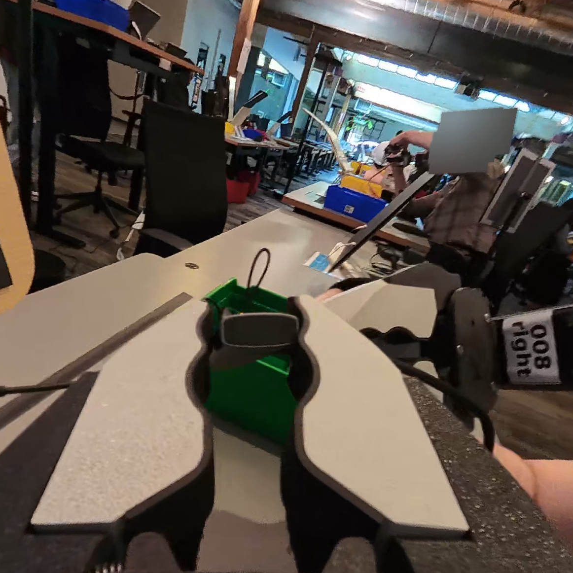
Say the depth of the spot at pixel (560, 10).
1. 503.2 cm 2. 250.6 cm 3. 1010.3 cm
1. 503.2 cm
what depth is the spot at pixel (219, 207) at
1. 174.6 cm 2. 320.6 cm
1. 174.6 cm
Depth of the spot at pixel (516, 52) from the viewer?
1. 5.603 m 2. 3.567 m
1. 5.603 m
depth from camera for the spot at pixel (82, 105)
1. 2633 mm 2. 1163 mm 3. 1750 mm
1. 2633 mm
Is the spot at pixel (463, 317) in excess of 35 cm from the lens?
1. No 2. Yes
1. No
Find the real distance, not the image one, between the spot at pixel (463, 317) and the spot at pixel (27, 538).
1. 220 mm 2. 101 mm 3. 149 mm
1. 220 mm
